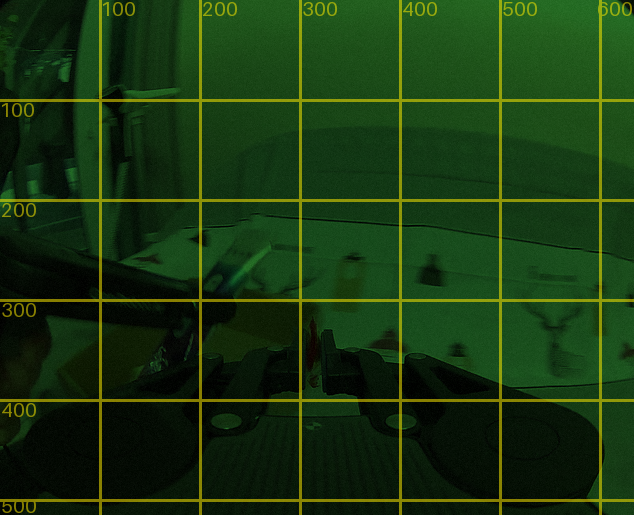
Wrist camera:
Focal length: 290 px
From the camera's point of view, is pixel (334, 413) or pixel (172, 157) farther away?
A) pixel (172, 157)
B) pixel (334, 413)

A

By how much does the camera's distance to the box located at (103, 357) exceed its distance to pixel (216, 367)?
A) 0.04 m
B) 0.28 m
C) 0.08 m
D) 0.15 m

B

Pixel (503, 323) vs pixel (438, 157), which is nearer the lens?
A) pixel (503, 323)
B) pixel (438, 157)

A

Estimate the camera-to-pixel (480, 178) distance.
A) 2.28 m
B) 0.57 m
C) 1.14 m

B

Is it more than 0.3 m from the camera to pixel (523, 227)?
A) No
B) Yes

B

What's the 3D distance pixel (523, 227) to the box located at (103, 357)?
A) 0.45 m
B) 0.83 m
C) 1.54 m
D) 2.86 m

B

